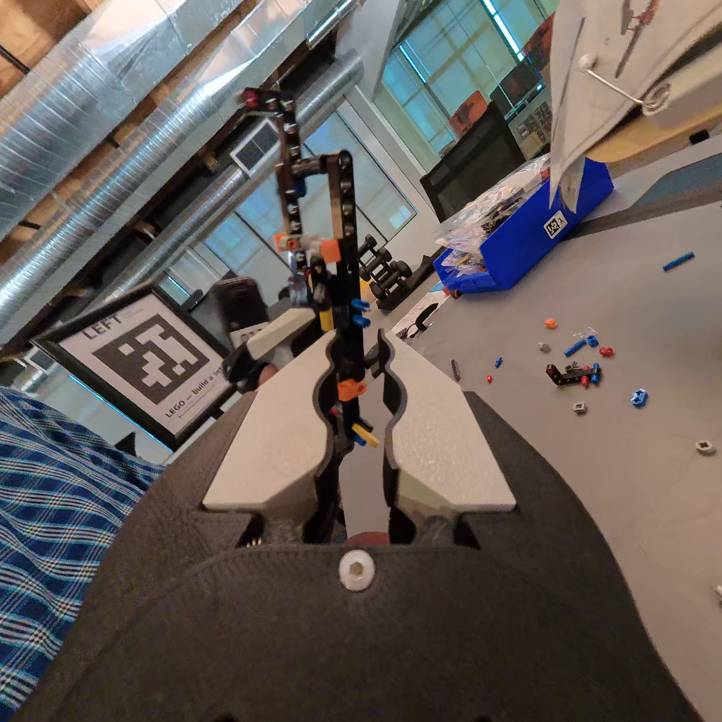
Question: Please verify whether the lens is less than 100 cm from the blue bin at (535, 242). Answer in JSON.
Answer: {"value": true}

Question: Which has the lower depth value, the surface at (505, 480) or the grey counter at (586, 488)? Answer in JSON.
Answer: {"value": "surface at (505, 480)"}

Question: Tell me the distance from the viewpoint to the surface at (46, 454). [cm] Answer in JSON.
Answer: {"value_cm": 23.9}

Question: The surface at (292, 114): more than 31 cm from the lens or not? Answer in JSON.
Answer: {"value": false}

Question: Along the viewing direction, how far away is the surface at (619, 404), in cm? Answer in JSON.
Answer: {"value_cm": 24.9}

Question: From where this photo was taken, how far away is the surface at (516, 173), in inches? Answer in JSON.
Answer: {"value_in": 22.5}

